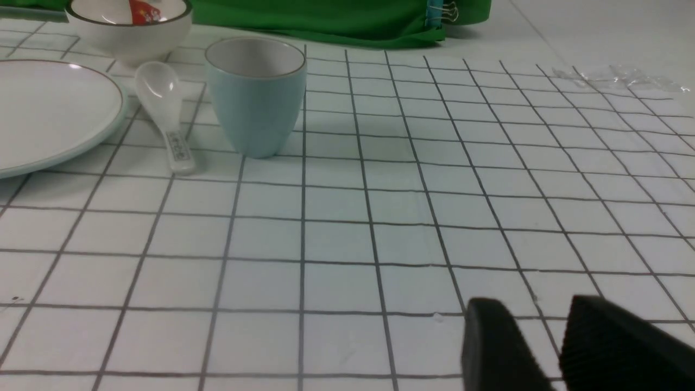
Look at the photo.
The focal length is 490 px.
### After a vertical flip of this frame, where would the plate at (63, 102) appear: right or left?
Left

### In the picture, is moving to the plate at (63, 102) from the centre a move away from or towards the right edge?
Away from

